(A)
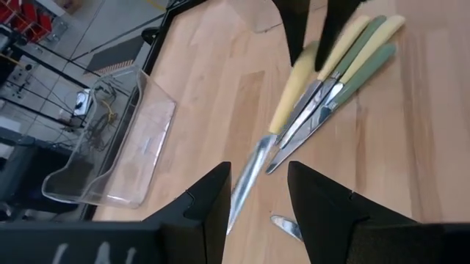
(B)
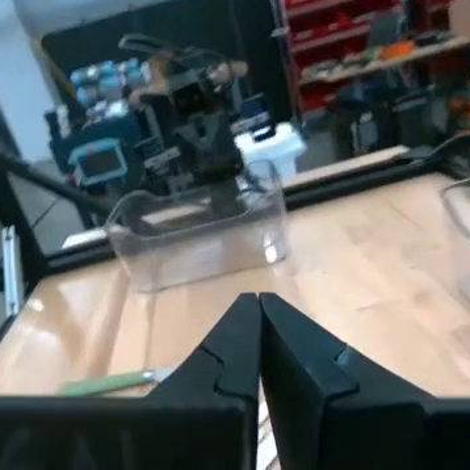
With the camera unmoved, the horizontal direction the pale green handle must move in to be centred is right.
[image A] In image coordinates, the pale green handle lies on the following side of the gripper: right.
